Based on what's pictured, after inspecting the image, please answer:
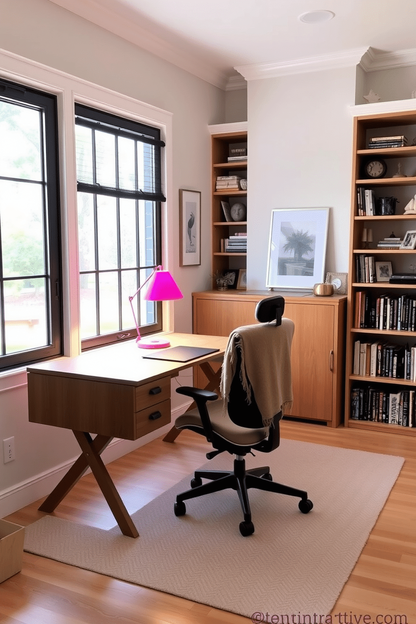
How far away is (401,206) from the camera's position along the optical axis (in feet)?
14.1

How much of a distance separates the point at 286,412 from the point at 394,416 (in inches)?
30.6

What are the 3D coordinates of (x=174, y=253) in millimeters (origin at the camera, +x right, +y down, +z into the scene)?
(-250, -435, 4305)

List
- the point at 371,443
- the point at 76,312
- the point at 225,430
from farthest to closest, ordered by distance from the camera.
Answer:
the point at 371,443
the point at 76,312
the point at 225,430

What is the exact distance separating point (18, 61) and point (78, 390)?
1614 millimetres

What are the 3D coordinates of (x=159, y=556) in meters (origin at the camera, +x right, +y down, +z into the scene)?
(-0.21, 1.06, 2.48)

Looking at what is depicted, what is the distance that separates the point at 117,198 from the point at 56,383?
1.45 metres

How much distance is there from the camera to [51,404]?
8.93 feet

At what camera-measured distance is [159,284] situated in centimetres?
316

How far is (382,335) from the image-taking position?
4469mm

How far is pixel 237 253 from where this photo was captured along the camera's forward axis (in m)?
4.80

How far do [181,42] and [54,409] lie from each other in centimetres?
264

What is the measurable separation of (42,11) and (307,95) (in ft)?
7.02

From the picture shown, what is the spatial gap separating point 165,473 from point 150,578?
1081 mm

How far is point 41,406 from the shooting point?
2.75 metres

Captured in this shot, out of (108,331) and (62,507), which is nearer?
(62,507)

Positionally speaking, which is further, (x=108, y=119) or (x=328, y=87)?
(x=328, y=87)

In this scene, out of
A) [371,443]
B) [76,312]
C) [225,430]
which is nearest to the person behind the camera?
[225,430]

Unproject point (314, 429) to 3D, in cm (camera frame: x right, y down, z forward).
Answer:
(78, 86, 419)

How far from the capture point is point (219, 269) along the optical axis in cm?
496

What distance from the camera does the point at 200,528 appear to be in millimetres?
2730

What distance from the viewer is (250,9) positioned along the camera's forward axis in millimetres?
3357
